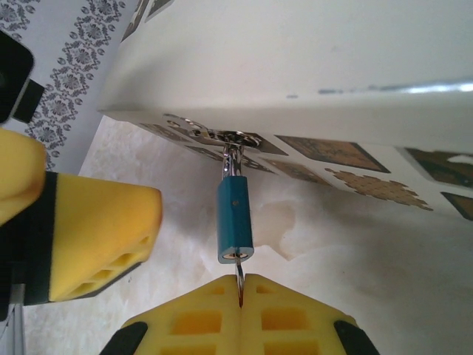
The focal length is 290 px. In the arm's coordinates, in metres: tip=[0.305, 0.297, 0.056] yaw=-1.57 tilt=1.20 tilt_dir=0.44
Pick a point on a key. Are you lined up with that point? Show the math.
Key: at (239, 272)
Where the gripper would land if lowered straight down: (317, 304)
Error right in the picture ≈ 0.006 m, after correcting for the viewing angle (in raw pixels, the point is left of the landing spot)
Error up in the picture ≈ 0.004 m
Picture right, in the arm's axes = (cos(yaw), sin(yaw)) = (cos(-1.57), sin(-1.57)) = (0.001, -1.000)
Picture up, in the arm's axes = (-sin(yaw), cos(yaw)) = (1.000, 0.001)
Move = error right · picture right + error up · picture up = 0.006 · (0.001, -1.000) + 0.004 · (1.000, 0.001) = (0.004, -0.006) m
Goal = tip + move = (0.305, 0.297) + (0.004, -0.006) = (0.309, 0.291) m
Length of the move = √(0.004² + (-0.006)²) = 0.007 m
Lined up (within 0.02 m)? 0.007 < 0.02, so yes
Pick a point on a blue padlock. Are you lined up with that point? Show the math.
Blue padlock: at (235, 220)
Where the gripper would land if lowered straight down: (317, 304)
Error right in the picture ≈ 0.011 m, after correcting for the viewing angle (in raw pixels, the point is left of the landing spot)
Error up in the picture ≈ 0.018 m
Picture right, in the arm's axes = (cos(yaw), sin(yaw)) = (cos(-1.57), sin(-1.57)) = (0.001, -1.000)
Picture up, in the arm's axes = (-sin(yaw), cos(yaw)) = (1.000, 0.001)
Move = error right · picture right + error up · picture up = 0.011 · (0.001, -1.000) + 0.018 · (1.000, 0.001) = (0.018, -0.011) m
Goal = tip + move = (0.305, 0.297) + (0.018, -0.011) = (0.323, 0.286) m
Length of the move = √(0.018² + (-0.011)²) = 0.021 m
Lined up (within 0.02 m)? 0.021 ≥ 0.02, so no
